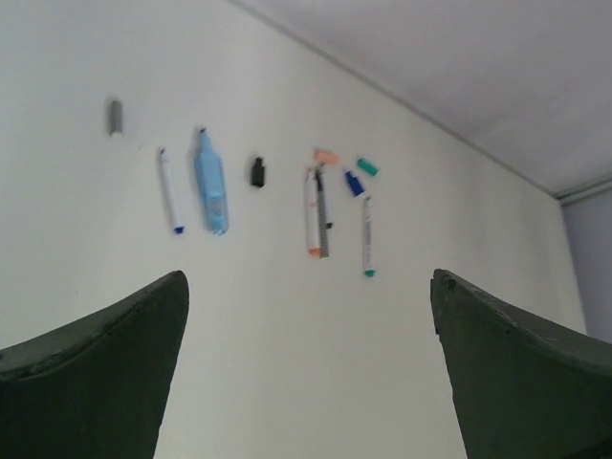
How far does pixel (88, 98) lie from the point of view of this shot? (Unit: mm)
The camera is separated from pixel (88, 98) by 384 mm.
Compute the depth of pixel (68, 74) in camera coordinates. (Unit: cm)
From the viewpoint of this photo, pixel (68, 74) is 38.0 cm away.
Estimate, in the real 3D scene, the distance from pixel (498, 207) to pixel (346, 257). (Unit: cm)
The distance from pixel (498, 207) to pixel (346, 257) is 40.1 cm.
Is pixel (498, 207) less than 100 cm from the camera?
yes
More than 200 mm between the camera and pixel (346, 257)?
yes
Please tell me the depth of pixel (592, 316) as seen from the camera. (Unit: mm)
From the lens, pixel (592, 316) is about 839 mm away.
